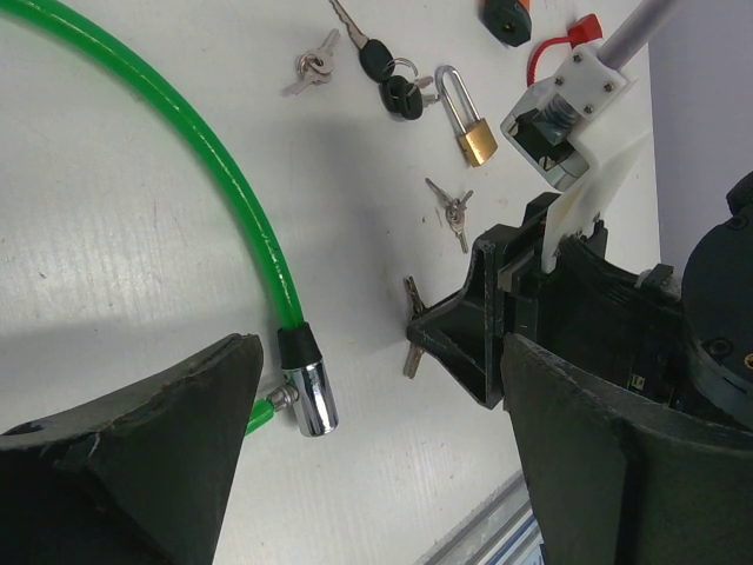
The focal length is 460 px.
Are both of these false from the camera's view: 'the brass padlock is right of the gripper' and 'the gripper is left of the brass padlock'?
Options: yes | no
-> no
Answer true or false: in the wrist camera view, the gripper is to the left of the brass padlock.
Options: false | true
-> true
